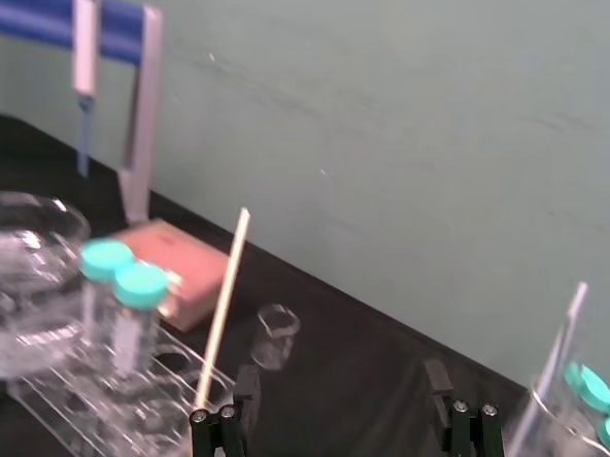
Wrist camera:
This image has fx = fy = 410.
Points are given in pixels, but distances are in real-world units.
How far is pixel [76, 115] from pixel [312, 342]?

About 102.3 cm.

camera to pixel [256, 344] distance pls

About 41.1 cm.

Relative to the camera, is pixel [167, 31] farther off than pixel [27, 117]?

No.

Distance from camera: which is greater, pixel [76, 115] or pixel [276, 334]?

Pixel [76, 115].

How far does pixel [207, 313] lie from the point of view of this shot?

About 45.3 cm.

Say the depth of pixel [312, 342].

About 45.9 cm.

